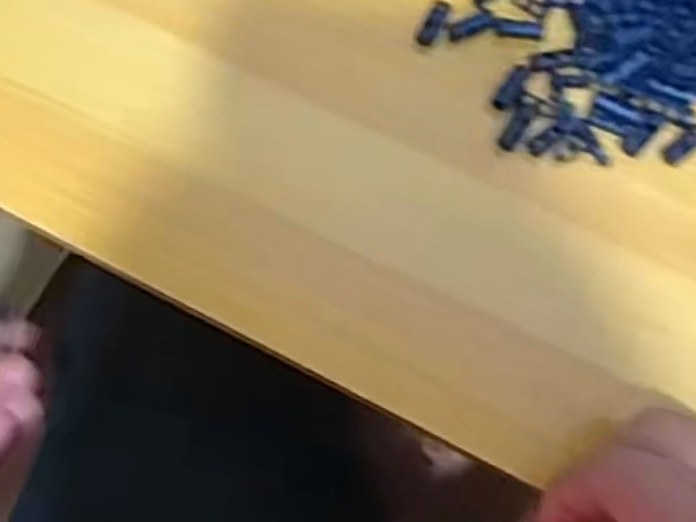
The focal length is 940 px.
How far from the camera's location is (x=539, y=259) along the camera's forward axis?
370 millimetres

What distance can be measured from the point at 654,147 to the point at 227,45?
0.168 metres

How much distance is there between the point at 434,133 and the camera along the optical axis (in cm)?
37.5

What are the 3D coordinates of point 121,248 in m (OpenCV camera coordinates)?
(-0.085, -0.005, 0.344)

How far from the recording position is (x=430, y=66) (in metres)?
0.380

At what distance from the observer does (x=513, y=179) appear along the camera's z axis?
37.3 centimetres

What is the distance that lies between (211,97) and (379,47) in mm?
71

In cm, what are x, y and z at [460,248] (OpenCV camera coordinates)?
(4.1, -0.5, 37.0)

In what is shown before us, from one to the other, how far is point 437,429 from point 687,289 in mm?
106

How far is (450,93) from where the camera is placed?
378 mm

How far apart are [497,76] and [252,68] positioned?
9.6cm

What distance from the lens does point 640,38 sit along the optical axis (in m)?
0.377

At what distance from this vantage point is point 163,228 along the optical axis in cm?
35.1

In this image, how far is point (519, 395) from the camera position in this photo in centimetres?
35.9

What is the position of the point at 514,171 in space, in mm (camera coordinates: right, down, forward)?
(62, -35, 373)

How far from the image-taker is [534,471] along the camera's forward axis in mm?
347

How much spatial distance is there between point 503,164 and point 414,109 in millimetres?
40

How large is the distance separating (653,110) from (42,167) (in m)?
0.234
